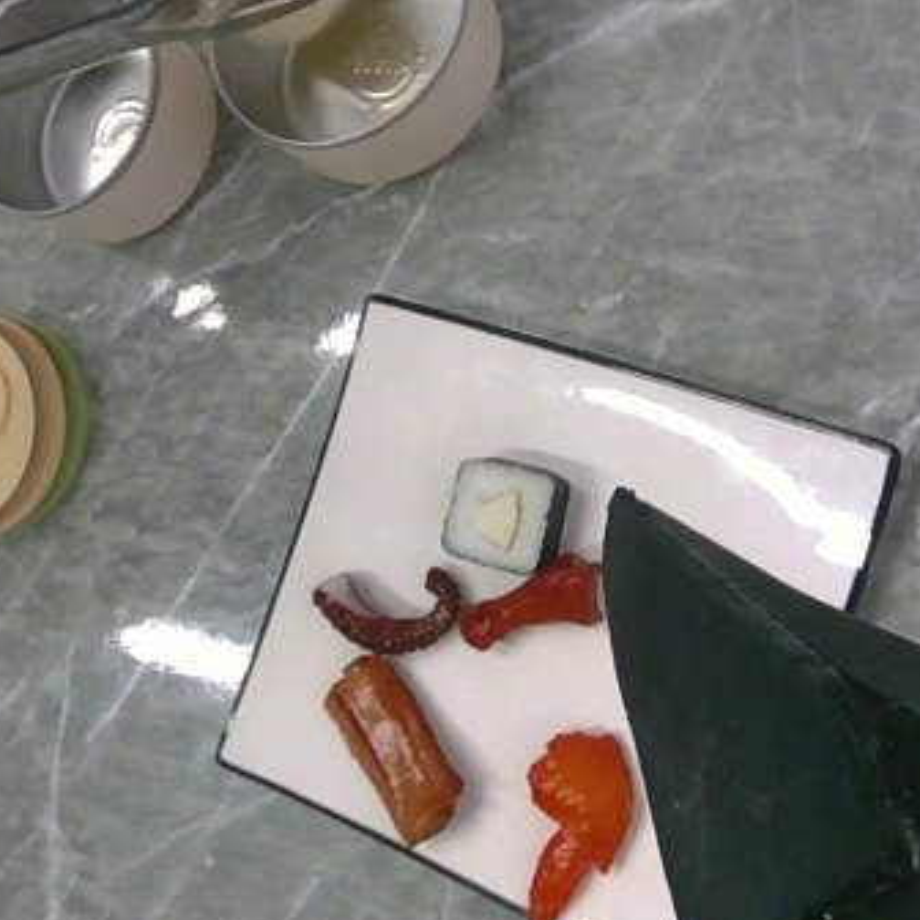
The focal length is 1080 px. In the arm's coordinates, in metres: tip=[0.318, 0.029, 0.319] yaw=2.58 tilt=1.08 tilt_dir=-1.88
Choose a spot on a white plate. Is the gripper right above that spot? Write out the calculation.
White plate: at (444, 390)
Spot straight below the gripper: (652, 536)
Gap right in the image ≈ -0.078 m
Gap up in the image ≈ 0.061 m
Image right, in the arm's axes = (cos(yaw), sin(yaw)) = (cos(2.58), sin(2.58)) = (-0.846, 0.533)
Image up, in the arm's axes = (-sin(yaw), cos(yaw)) = (-0.533, -0.846)
Move = gap right × image right + gap up × image up = -0.078 × (-0.846, 0.533) + 0.061 × (-0.533, -0.846) = (0.033, -0.093) m
Goal = tip + move = (0.318, 0.029) + (0.033, -0.093) = (0.351, -0.064) m
Length of the move = √(0.033² + (-0.093)²) = 0.099 m
Lined up (within 0.02 m)? 0.099 ≥ 0.02, so no
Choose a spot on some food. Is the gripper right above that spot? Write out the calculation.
Food: at (505, 513)
Spot straight below the gripper: (652, 536)
Gap right in the image ≈ -0.050 m
Gap up in the image ≈ 0.009 m
Image right, in the arm's axes = (cos(yaw), sin(yaw)) = (cos(2.58), sin(2.58)) = (-0.846, 0.533)
Image up, in the arm's axes = (-sin(yaw), cos(yaw)) = (-0.533, -0.846)
Move = gap right × image right + gap up × image up = -0.050 × (-0.846, 0.533) + 0.009 × (-0.533, -0.846) = (0.038, -0.034) m
Goal = tip + move = (0.318, 0.029) + (0.038, -0.034) = (0.356, -0.005) m
Length of the move = √(0.038² + (-0.034)²) = 0.051 m
Lined up (within 0.02 m)? 0.051 ≥ 0.02, so no
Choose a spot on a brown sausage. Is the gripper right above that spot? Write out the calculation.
Brown sausage: at (376, 713)
Spot straight below the gripper: (652, 536)
Gap right in the image ≈ -0.108 m
Gap up in the image ≈ -0.072 m
Image right, in the arm's axes = (cos(yaw), sin(yaw)) = (cos(2.58), sin(2.58)) = (-0.846, 0.533)
Image up, in the arm's axes = (-sin(yaw), cos(yaw)) = (-0.533, -0.846)
Move = gap right × image right + gap up × image up = -0.108 × (-0.846, 0.533) + (-0.072) × (-0.533, -0.846) = (0.130, 0.003) m
Goal = tip + move = (0.318, 0.029) + (0.130, 0.003) = (0.448, 0.032) m
Length of the move = √(0.130² + 0.003²) = 0.130 m
Lined up (within 0.02 m)? 0.130 ≥ 0.02, so no
